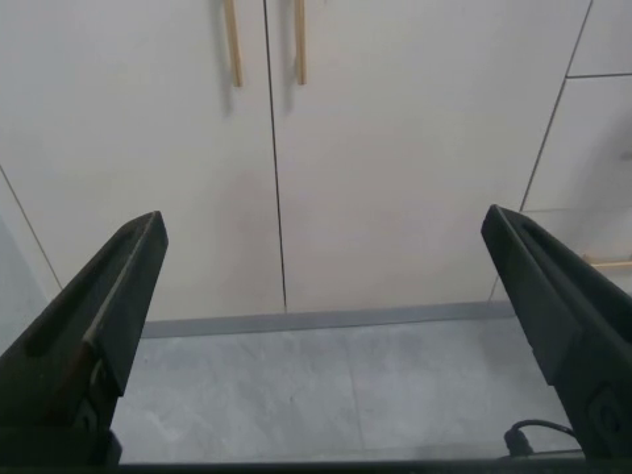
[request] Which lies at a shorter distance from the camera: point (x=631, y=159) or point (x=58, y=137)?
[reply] Point (x=58, y=137).
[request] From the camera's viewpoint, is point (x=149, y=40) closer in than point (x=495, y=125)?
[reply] Yep.
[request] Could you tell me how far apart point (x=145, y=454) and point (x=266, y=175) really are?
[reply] 56.0 centimetres.
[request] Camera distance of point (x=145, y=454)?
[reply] 76.1 centimetres.
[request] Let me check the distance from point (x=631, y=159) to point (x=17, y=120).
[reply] 96.6 centimetres.
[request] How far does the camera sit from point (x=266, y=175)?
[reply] 67.4 centimetres.
